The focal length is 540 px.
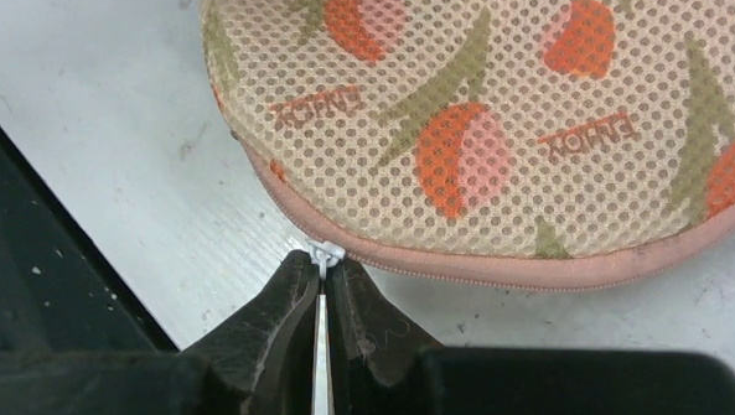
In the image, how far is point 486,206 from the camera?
0.427 ft

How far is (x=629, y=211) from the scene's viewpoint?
0.13 metres

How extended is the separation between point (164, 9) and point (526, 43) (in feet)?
0.56

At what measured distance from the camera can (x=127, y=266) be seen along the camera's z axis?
0.724ft

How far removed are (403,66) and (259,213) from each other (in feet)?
0.31

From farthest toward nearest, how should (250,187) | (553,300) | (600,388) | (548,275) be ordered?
(250,187) → (553,300) → (548,275) → (600,388)

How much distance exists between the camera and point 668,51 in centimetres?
13.7

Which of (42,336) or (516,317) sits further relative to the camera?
(42,336)

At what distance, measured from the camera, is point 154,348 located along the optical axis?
21.2cm

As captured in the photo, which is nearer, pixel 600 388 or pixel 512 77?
pixel 600 388

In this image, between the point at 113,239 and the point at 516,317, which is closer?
the point at 516,317

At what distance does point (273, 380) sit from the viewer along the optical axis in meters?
0.07

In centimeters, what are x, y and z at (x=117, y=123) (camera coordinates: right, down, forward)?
(-11.3, -3.8, 23.5)

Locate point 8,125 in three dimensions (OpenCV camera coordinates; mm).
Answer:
(-178, -41, 253)

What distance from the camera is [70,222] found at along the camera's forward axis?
23.4cm

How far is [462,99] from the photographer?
13.8 centimetres

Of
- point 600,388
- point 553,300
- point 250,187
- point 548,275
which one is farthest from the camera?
point 250,187

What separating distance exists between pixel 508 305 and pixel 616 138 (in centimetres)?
6.8

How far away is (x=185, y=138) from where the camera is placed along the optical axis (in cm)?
22.4

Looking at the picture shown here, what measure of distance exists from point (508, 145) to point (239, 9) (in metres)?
0.08

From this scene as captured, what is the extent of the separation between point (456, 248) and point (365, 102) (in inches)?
1.69

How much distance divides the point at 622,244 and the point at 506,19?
0.06 meters

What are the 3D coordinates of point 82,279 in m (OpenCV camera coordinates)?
(-0.124, 0.031, 0.225)
